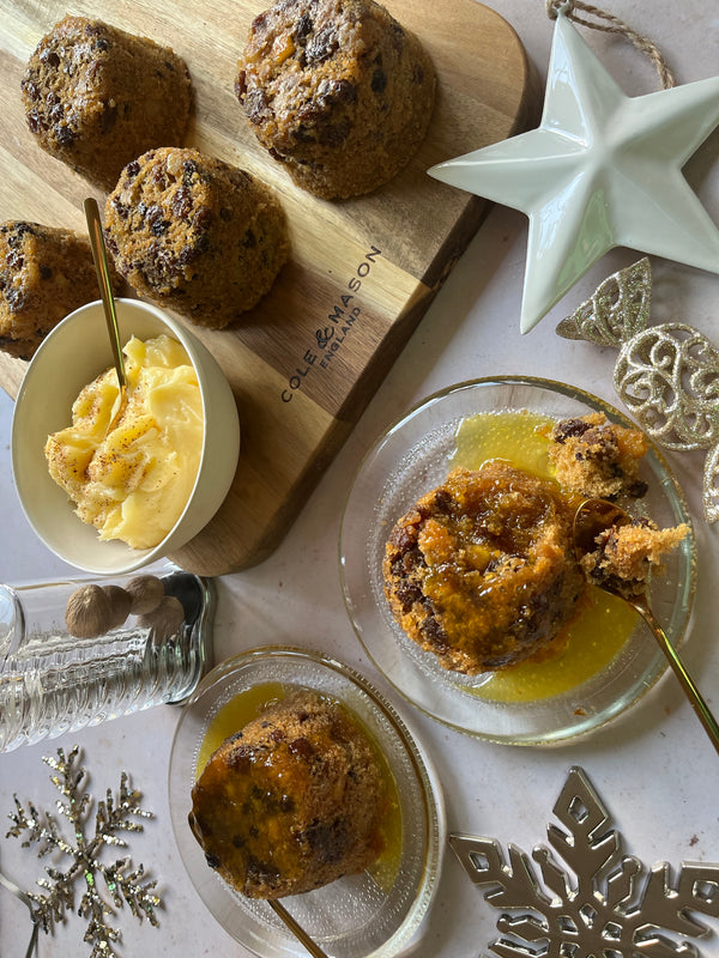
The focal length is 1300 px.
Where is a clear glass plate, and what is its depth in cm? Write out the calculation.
Position in the image: (426, 470)
Opposite edges: (397, 423), (602, 721)
Size in pixels = √((602 - 397)² + (721 - 423)²) = 362 px
Real size ≈ 14.3 cm
Depth = focal length × real size / size in pixels = 1300 × 14.3 / 362 = 51.4 cm
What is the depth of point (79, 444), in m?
0.52
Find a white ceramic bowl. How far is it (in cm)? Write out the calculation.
Position in the image: (54, 414)
Opposite edges: (112, 573), (119, 299)
Size in pixels = √((119 - 112)² + (573 - 299)²) = 274 px
Real size ≈ 11.2 cm
Depth = focal length × real size / size in pixels = 1300 × 11.2 / 274 = 53.1 cm
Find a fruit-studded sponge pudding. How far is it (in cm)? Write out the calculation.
Position in the image: (519, 546)
Opposite edges: (404, 630), (646, 450)
Size in pixels = √((646 - 404)² + (630 - 450)²) = 302 px
Real size ≈ 11.1 cm
Depth = focal length × real size / size in pixels = 1300 × 11.1 / 302 = 47.8 cm
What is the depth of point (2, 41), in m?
0.61
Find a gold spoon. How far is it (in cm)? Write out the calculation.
Position in the image: (107, 297)
Opposite edges: (90, 196), (109, 431)
Size in pixels = √((109 - 90)² + (431 - 196)²) = 236 px
Real size ≈ 9.3 cm
Depth = focal length × real size / size in pixels = 1300 × 9.3 / 236 = 51.2 cm
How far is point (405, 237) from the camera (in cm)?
51.9
